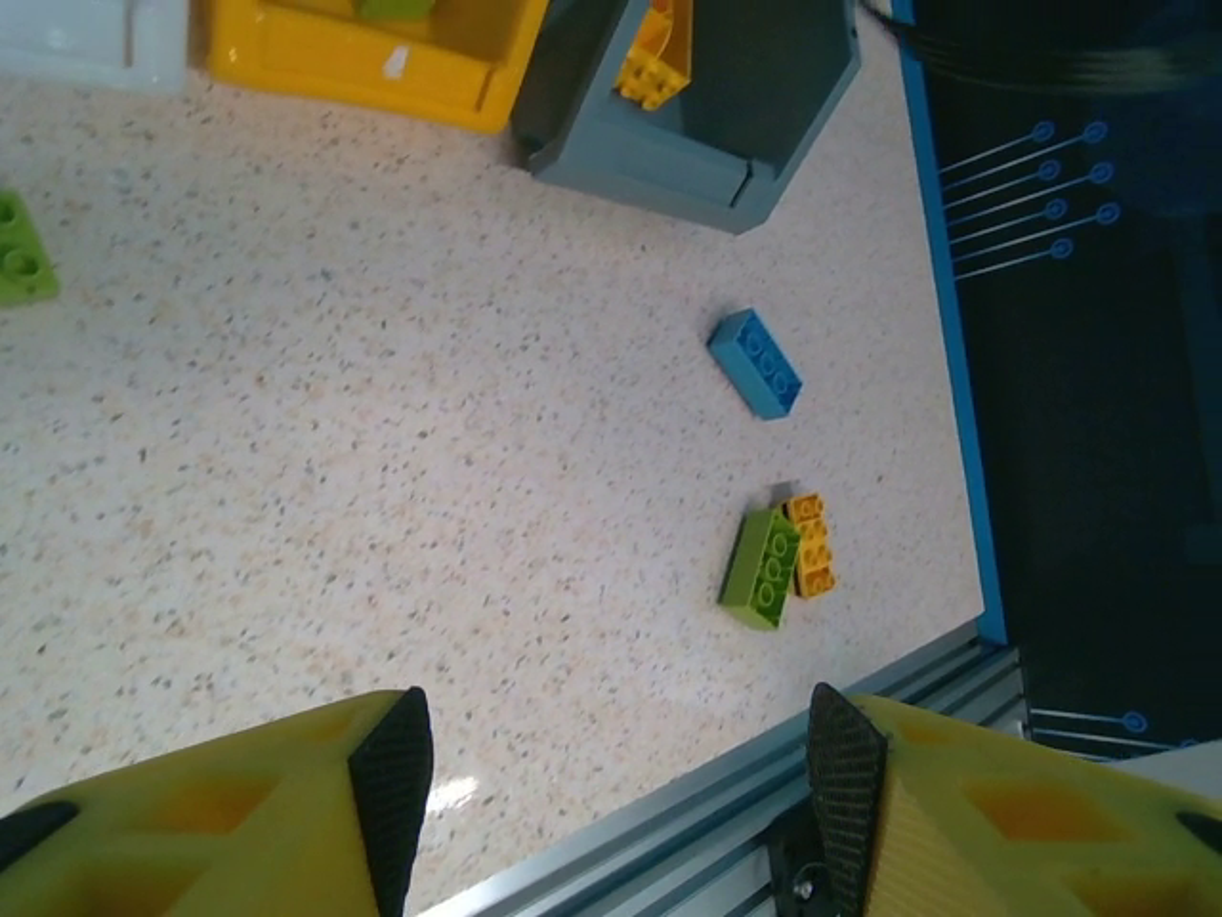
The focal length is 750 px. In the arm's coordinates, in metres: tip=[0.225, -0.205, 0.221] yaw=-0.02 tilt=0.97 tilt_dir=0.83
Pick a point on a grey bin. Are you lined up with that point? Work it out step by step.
Grey bin: pixel (707, 115)
Going straight down, the gripper lands at: (180, 647)
Offset right in the picture ≈ 0.244 m
Offset up in the picture ≈ 0.304 m
Picture right, in the arm's axes = (cos(yaw), sin(yaw)) = (cos(-0.02), sin(-0.02)) = (1.000, -0.020)
Picture up, in the arm's axes = (-sin(yaw), cos(yaw)) = (0.020, 1.000)
Move = offset right × picture right + offset up × picture up = 0.244 × (1.000, -0.020) + 0.304 × (0.020, 1.000) = (0.250, 0.299) m
Target = tip + move = (0.225, -0.205) + (0.250, 0.299) = (0.475, 0.094) m
Length of the move = √(0.250² + 0.299²) = 0.390 m
Lined up (within 0.02 m)? 0.390 ≥ 0.02, so no
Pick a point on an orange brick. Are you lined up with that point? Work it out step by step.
Orange brick: pixel (653, 58)
Going straight down, the gripper lands at: (180, 647)
Offset right in the picture ≈ 0.181 m
Offset up in the picture ≈ 0.299 m
Picture right, in the arm's axes = (cos(yaw), sin(yaw)) = (cos(-0.02), sin(-0.02)) = (1.000, -0.020)
Picture up, in the arm's axes = (-sin(yaw), cos(yaw)) = (0.020, 1.000)
Move = offset right × picture right + offset up × picture up = 0.181 × (1.000, -0.020) + 0.299 × (0.020, 1.000) = (0.187, 0.295) m
Target = tip + move = (0.225, -0.205) + (0.187, 0.295) = (0.412, 0.090) m
Length of the move = √(0.187² + 0.295²) = 0.349 m
Lined up (within 0.02 m)? 0.349 ≥ 0.02, so no
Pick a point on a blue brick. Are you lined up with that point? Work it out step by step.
Blue brick: pixel (757, 363)
Going straight down, the gripper lands at: (180, 647)
Offset right in the picture ≈ 0.289 m
Offset up in the picture ≈ 0.158 m
Picture right, in the arm's axes = (cos(yaw), sin(yaw)) = (cos(-0.02), sin(-0.02)) = (1.000, -0.020)
Picture up, in the arm's axes = (-sin(yaw), cos(yaw)) = (0.020, 1.000)
Move = offset right × picture right + offset up × picture up = 0.289 × (1.000, -0.020) + 0.158 × (0.020, 1.000) = (0.292, 0.152) m
Target = tip + move = (0.225, -0.205) + (0.292, 0.152) = (0.517, -0.053) m
Length of the move = √(0.292² + 0.152²) = 0.329 m
Lined up (within 0.02 m)? 0.329 ≥ 0.02, so no
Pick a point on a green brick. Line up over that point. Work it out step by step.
Green brick: pixel (764, 566)
Going straight down, the gripper lands at: (180, 647)
Offset right in the picture ≈ 0.292 m
Offset up in the picture ≈ 0.038 m
Picture right, in the arm's axes = (cos(yaw), sin(yaw)) = (cos(-0.02), sin(-0.02)) = (1.000, -0.020)
Picture up, in the arm's axes = (-sin(yaw), cos(yaw)) = (0.020, 1.000)
Move = offset right × picture right + offset up × picture up = 0.292 × (1.000, -0.020) + 0.038 × (0.020, 1.000) = (0.293, 0.032) m
Target = tip + move = (0.225, -0.205) + (0.293, 0.032) = (0.518, -0.173) m
Length of the move = √(0.293² + 0.032²) = 0.295 m
Lined up to begin with (within 0.02 m)? 0.295 ≥ 0.02, so no
